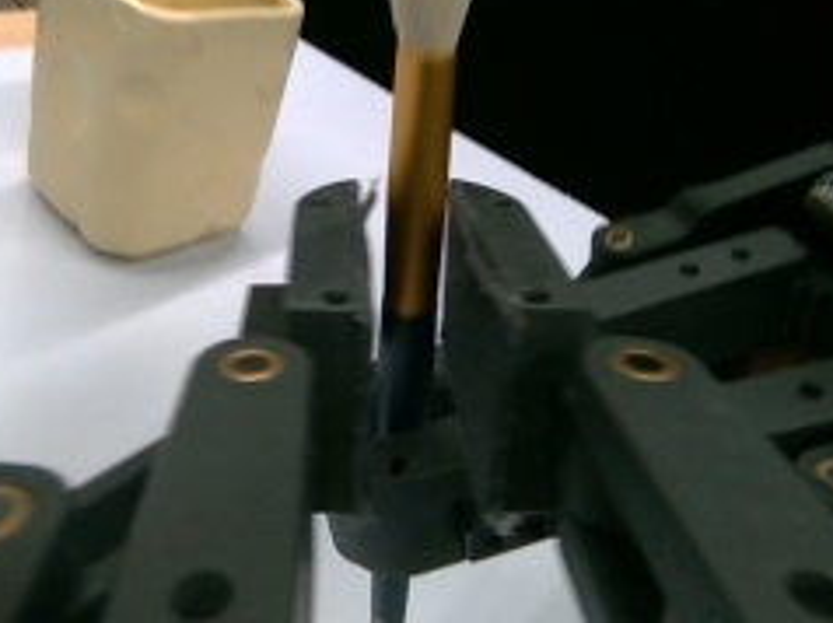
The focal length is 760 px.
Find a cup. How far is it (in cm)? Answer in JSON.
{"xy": [169, 26], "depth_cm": 25.1}
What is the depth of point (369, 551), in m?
0.109
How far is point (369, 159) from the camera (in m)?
0.445
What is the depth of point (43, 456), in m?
0.224
